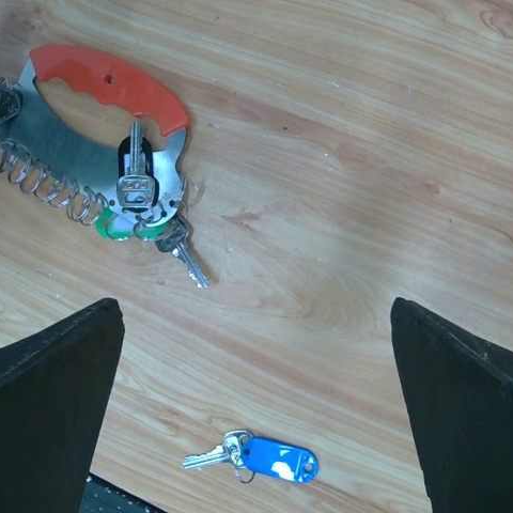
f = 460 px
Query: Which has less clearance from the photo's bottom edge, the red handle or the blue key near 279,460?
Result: the blue key
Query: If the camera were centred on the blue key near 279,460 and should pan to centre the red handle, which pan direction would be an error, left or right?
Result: right
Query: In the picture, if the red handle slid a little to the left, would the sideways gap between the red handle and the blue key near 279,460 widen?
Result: yes
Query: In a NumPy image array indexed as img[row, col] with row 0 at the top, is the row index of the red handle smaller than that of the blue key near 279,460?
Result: yes
